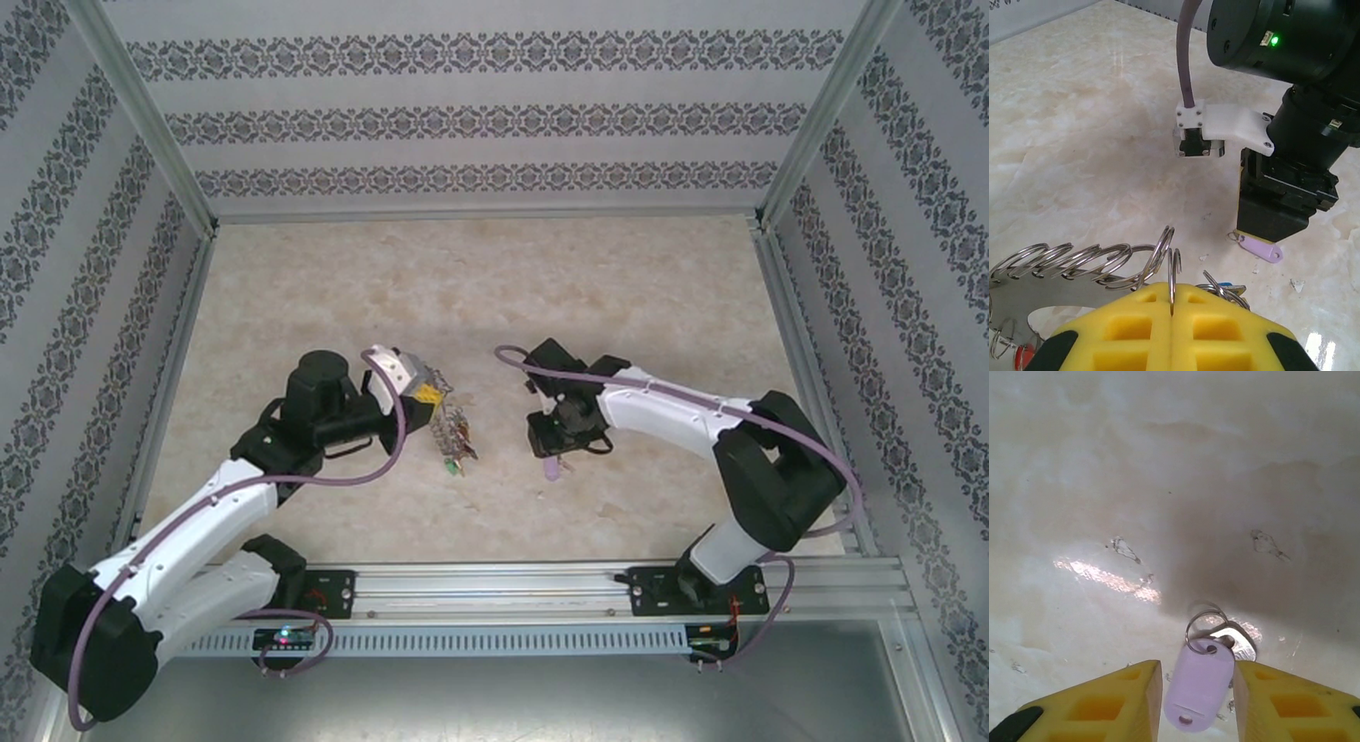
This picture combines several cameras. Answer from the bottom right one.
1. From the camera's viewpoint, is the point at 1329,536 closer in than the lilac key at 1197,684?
Yes.
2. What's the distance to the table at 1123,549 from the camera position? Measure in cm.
11.7 cm.
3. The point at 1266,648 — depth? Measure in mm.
116 mm.
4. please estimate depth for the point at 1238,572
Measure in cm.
11.0 cm.
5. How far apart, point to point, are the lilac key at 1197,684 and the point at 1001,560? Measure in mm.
96 mm.
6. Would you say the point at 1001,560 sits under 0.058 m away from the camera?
No.
